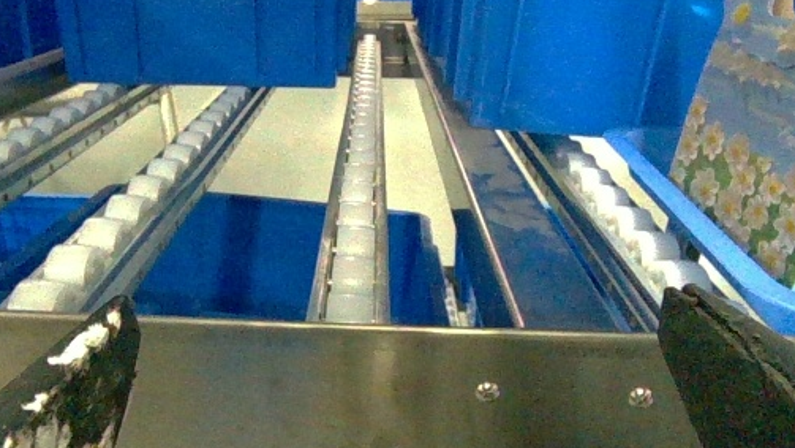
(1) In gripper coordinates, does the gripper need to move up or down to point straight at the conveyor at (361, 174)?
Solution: down
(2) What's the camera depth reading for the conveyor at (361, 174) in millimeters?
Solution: 467 mm
